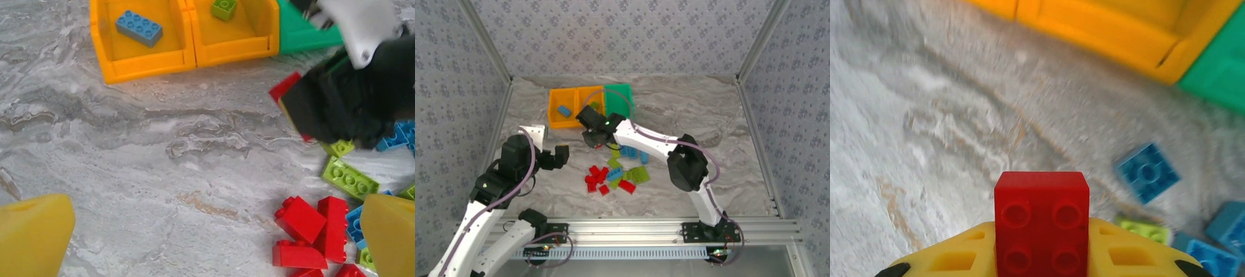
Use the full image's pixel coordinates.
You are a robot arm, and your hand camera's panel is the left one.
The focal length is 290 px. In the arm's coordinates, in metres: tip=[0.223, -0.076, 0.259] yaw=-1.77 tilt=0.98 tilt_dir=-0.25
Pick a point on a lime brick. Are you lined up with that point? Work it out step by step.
Lime brick: pixel (224, 7)
Spot straight below the gripper: (199, 252)
Error right in the image ≈ 0.029 m
Error up in the image ≈ 0.342 m
Image right, in the arm's axes = (cos(yaw), sin(yaw)) = (cos(-1.77), sin(-1.77)) = (-0.198, -0.980)
Image up, in the arm's axes = (-sin(yaw), cos(yaw)) = (0.980, -0.198)
Move = error right × image right + error up × image up = 0.029 × (-0.198, -0.980) + 0.342 × (0.980, -0.198) = (0.329, -0.096) m
Target = tip + move = (0.223, -0.076) + (0.329, -0.096) = (0.552, -0.172) m
Length of the move = √(0.329² + (-0.096)²) = 0.343 m
Lined up (within 0.02 m)? 0.343 ≥ 0.02, so no
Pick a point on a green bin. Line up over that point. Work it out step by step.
Green bin: pixel (301, 35)
Spot straight below the gripper: (199, 252)
Error right in the image ≈ 0.137 m
Error up in the image ≈ 0.272 m
Image right, in the arm's axes = (cos(yaw), sin(yaw)) = (cos(-1.77), sin(-1.77)) = (-0.198, -0.980)
Image up, in the arm's axes = (-sin(yaw), cos(yaw)) = (0.980, -0.198)
Move = error right × image right + error up × image up = 0.137 × (-0.198, -0.980) + 0.272 × (0.980, -0.198) = (0.239, -0.188) m
Target = tip + move = (0.223, -0.076) + (0.239, -0.188) = (0.462, -0.264) m
Length of the move = √(0.239² + (-0.188)²) = 0.304 m
Lined up before moving (within 0.02 m)? 0.304 ≥ 0.02, so no
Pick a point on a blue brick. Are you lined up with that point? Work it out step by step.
Blue brick: pixel (139, 26)
Spot straight below the gripper: (199, 252)
Error right in the image ≈ -0.097 m
Error up in the image ≈ 0.292 m
Image right, in the arm's axes = (cos(yaw), sin(yaw)) = (cos(-1.77), sin(-1.77)) = (-0.198, -0.980)
Image up, in the arm's axes = (-sin(yaw), cos(yaw)) = (0.980, -0.198)
Move = error right × image right + error up × image up = -0.097 × (-0.198, -0.980) + 0.292 × (0.980, -0.198) = (0.305, 0.037) m
Target = tip + move = (0.223, -0.076) + (0.305, 0.037) = (0.528, -0.039) m
Length of the move = √(0.305² + 0.037²) = 0.307 m
Lined up (within 0.02 m)? 0.307 ≥ 0.02, so no
